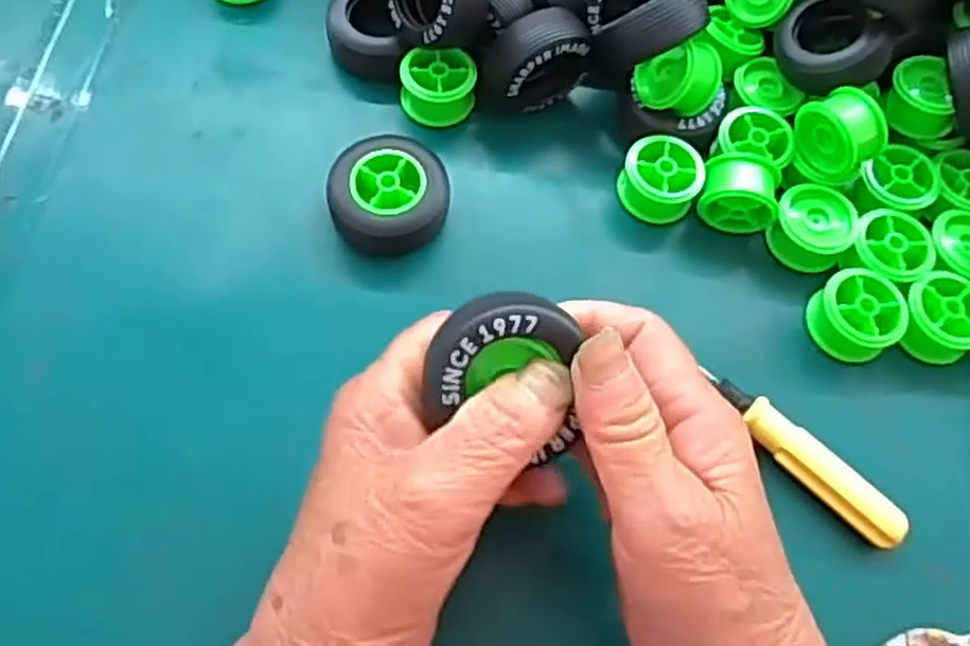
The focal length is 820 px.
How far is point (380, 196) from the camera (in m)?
0.33
